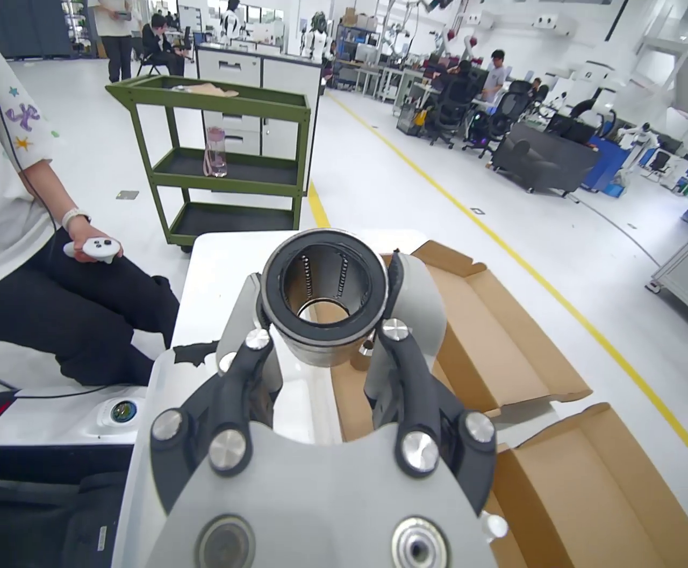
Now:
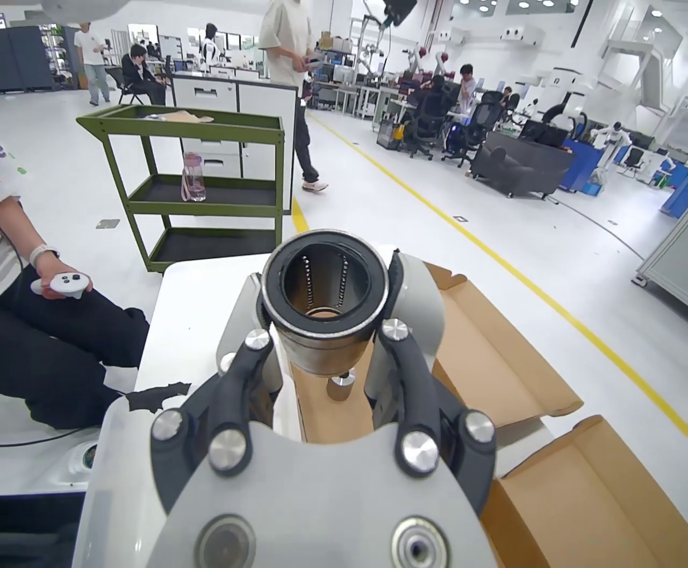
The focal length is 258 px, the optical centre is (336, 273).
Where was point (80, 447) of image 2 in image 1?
[109, 403]
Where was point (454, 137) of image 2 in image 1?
[478, 126]
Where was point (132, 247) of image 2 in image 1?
[153, 218]
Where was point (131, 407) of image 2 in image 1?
[176, 360]
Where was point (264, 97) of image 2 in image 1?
[289, 74]
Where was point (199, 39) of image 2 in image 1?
[219, 11]
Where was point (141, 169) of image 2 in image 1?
[164, 141]
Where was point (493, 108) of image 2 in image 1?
[520, 98]
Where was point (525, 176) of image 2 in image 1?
[548, 172]
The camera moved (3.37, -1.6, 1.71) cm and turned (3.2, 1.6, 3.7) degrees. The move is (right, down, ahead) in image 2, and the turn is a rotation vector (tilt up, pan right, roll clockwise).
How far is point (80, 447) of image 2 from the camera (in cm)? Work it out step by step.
In image 1: (109, 403)
Lens distortion: too large to triangulate
Depth ≈ 46.6 cm
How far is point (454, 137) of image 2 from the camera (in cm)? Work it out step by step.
In image 1: (478, 126)
Lens distortion: too large to triangulate
Depth ≈ 372.9 cm
